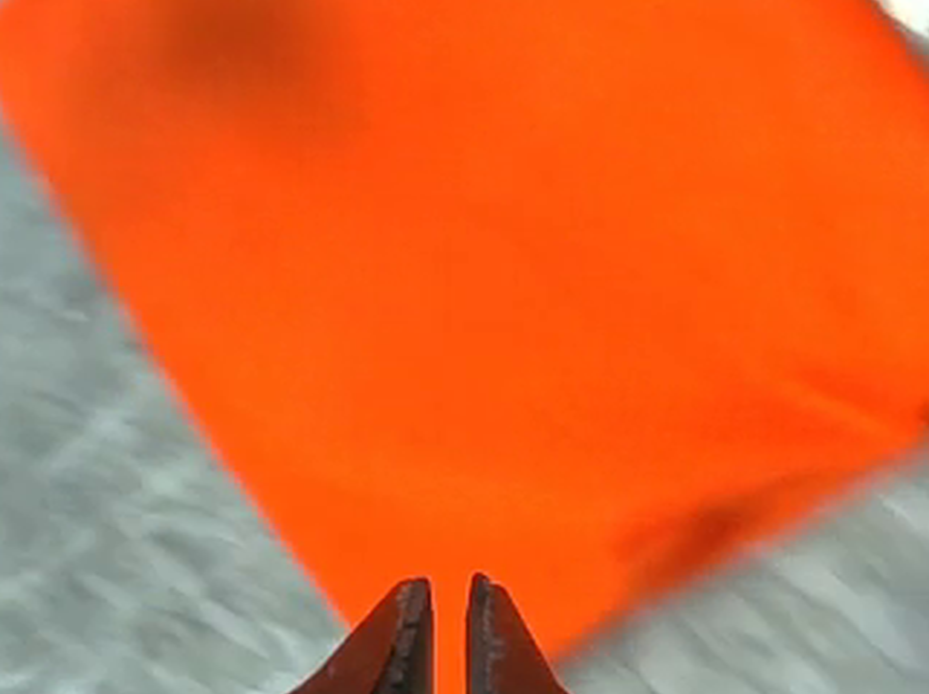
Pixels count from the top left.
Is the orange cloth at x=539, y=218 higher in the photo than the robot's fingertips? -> Yes.
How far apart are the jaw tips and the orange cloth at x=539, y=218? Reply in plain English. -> Looks like 14.1 centimetres.
